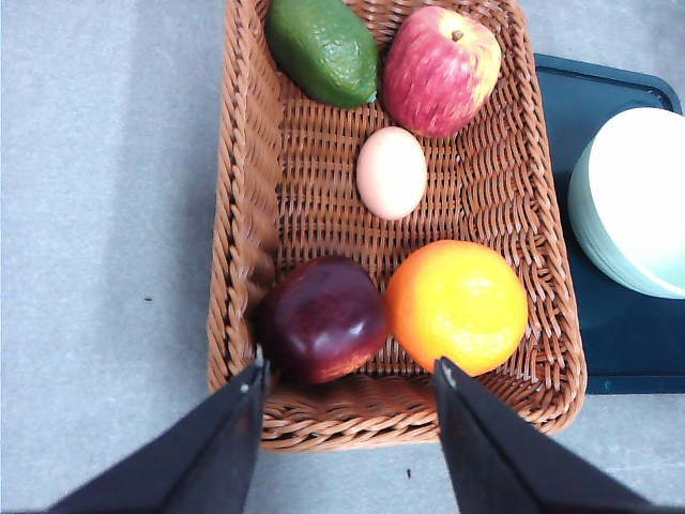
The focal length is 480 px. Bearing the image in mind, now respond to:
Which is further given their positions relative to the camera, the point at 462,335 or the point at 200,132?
the point at 200,132

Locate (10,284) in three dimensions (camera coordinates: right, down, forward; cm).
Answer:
(-18.6, 1.5, 26.3)

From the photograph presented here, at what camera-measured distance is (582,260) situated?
36.7 centimetres

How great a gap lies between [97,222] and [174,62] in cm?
12.1

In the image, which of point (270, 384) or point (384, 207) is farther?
point (384, 207)

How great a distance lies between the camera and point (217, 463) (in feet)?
0.287

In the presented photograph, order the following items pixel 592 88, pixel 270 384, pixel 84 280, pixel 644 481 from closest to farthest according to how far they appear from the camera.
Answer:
pixel 270 384, pixel 84 280, pixel 644 481, pixel 592 88

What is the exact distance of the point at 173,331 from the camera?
10.93 inches

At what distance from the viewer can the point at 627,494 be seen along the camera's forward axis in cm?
7.2

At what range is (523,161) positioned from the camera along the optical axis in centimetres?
30.9

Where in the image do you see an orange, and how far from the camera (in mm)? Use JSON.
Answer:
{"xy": [458, 304], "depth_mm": 249}

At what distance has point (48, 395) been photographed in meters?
0.253

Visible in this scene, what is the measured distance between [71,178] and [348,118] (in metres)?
0.176

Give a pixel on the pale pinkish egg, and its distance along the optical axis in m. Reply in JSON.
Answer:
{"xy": [390, 174], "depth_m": 0.289}

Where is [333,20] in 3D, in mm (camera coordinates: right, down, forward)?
(-14, -139, 288)

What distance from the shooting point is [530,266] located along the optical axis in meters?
0.293

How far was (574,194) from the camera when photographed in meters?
0.336

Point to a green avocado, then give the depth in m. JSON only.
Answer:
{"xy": [322, 48], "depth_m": 0.288}

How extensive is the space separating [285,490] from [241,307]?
11.4 centimetres

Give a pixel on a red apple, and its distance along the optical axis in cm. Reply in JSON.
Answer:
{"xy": [441, 71], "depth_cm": 28.4}

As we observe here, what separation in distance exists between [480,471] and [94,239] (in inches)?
10.30

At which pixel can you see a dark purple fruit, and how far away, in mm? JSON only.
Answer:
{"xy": [320, 318], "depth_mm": 229}
